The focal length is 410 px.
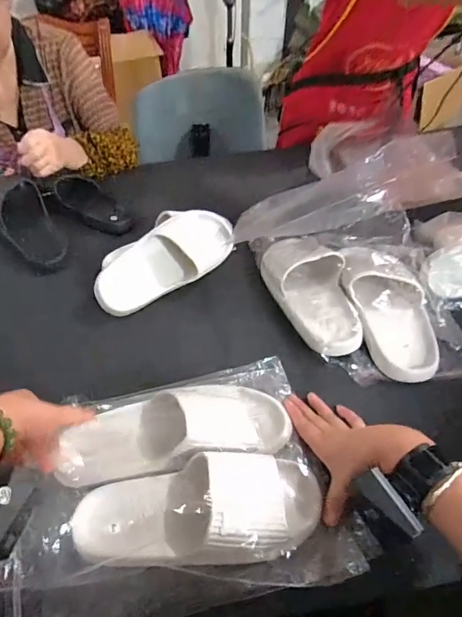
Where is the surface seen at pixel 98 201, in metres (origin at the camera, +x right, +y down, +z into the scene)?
(-0.276, -0.209, 0.883)

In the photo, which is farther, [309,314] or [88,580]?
[309,314]

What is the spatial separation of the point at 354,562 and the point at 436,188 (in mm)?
816

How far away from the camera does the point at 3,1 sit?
89.5 centimetres

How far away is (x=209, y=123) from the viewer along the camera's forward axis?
1637mm

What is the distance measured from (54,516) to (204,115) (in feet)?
4.95

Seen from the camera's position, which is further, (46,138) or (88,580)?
(46,138)

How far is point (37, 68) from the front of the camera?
101.4 cm

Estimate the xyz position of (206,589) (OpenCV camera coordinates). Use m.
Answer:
(-0.025, 0.300, 0.392)

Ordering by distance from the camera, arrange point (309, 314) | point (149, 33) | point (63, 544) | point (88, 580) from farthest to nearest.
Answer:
1. point (149, 33)
2. point (309, 314)
3. point (63, 544)
4. point (88, 580)

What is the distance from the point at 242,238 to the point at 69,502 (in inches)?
19.83

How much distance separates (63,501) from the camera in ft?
1.45

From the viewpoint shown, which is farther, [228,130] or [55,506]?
[228,130]

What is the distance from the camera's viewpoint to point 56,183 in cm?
87.0

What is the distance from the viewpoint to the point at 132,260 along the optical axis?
67.8 cm

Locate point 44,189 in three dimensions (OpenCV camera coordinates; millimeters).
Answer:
(-370, -224, 843)

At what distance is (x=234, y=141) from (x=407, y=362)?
1.28 meters

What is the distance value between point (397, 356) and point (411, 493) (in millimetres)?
261

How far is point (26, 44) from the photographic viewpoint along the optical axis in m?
1.00

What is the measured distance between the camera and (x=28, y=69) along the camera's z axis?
1.01m

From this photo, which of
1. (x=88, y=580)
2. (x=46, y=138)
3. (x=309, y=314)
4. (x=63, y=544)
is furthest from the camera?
(x=46, y=138)

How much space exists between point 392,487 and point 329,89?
94.3 cm

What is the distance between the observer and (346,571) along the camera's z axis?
0.38 metres
